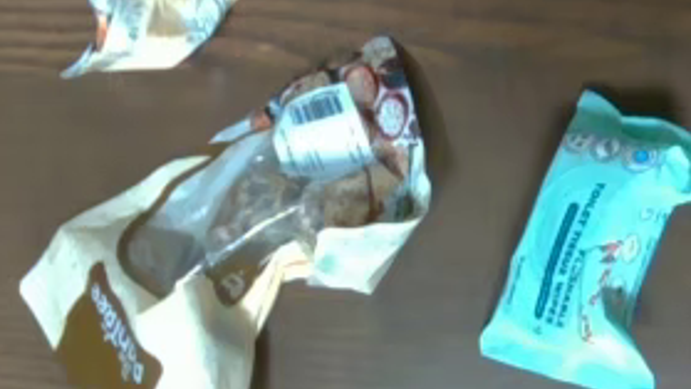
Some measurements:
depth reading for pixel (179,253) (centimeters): 36.7
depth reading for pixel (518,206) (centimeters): 36.8
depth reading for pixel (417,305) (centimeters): 37.4
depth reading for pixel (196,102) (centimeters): 41.7
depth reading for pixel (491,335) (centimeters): 35.4
